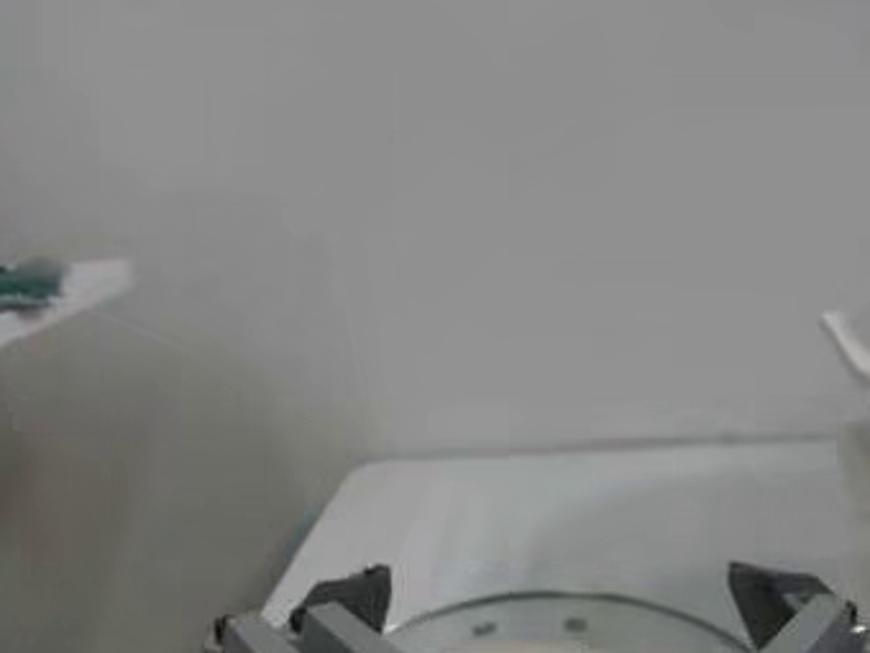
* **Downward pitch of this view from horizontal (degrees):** 16
